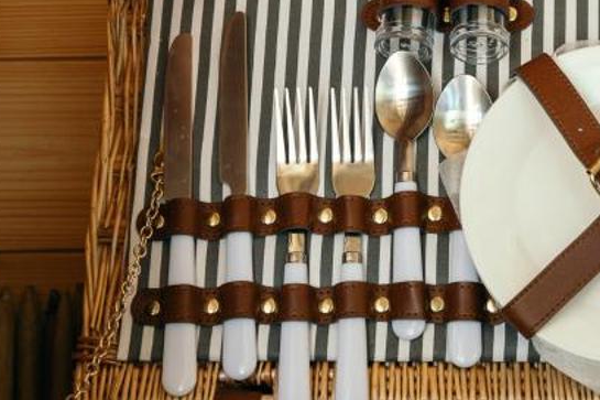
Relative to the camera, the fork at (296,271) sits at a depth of 90.2 centimeters.
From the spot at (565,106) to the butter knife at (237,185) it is 18.5 centimeters.
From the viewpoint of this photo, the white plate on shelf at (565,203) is 89.4 centimeters away.
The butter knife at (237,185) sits 91.1 centimeters from the camera.
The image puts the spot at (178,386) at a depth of 88.2 centimeters.
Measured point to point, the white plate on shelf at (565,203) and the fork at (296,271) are 15.0 centimeters apart.
